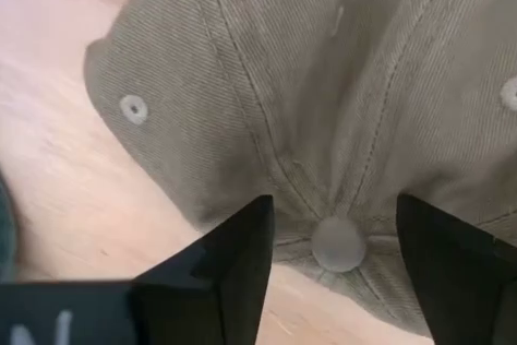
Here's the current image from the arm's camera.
Operator: Is the tan hat located at 412,95 to the right of the gripper? Write 1 for yes and 0 for no.
Robot: 1
Operator: To reach the little top button located at 336,244, which vertical direction in the picture must the tan hat located at 412,95 travel?
Robot: down
